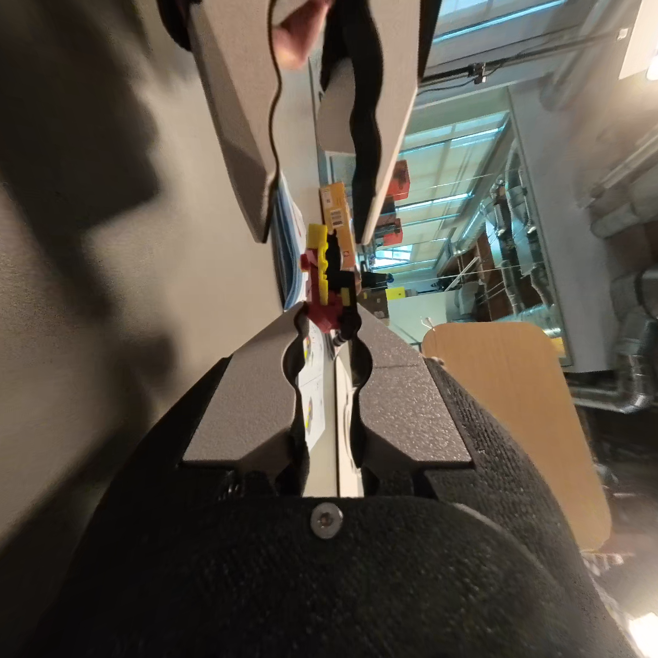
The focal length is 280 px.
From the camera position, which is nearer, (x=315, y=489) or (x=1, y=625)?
(x=1, y=625)

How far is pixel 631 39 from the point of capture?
25.06 inches

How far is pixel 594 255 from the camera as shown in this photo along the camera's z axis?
97.76 inches

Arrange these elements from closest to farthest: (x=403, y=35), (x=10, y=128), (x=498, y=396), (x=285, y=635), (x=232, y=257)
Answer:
(x=285, y=635) < (x=10, y=128) < (x=403, y=35) < (x=232, y=257) < (x=498, y=396)

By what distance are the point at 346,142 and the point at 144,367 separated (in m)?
0.133

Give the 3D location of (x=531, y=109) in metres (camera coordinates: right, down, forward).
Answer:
(2.032, -2.200, 2.771)

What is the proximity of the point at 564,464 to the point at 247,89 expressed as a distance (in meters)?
0.580

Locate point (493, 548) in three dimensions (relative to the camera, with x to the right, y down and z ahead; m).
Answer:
(0.028, 0.037, 0.047)

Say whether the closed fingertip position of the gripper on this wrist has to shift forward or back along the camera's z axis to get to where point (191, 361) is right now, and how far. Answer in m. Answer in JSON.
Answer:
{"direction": "back", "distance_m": 0.032}

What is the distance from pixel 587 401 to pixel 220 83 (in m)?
3.466

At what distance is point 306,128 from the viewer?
467 millimetres

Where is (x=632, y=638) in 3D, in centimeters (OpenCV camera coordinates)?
(59.9, 61.1, 54.6)

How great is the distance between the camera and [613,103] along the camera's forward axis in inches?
94.53

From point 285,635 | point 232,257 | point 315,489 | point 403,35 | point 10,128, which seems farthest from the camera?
point 315,489

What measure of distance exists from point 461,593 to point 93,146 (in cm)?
14.6

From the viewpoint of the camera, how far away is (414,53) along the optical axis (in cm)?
10.7

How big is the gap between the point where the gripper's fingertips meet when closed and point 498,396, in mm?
421

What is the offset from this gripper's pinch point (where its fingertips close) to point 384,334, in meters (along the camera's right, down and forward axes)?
(0.022, 0.016, -0.046)

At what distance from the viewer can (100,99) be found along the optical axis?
9.3cm

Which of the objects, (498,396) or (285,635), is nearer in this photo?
(285,635)

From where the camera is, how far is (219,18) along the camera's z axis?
0.077m

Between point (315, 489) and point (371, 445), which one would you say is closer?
point (371, 445)

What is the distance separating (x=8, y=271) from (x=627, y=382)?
128.27 inches

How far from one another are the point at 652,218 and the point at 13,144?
10.387 feet

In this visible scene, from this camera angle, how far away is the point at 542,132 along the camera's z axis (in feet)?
8.935

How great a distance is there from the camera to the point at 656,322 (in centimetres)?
210.8

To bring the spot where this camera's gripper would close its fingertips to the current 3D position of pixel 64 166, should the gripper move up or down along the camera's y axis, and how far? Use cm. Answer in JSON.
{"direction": "up", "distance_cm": 3.3}
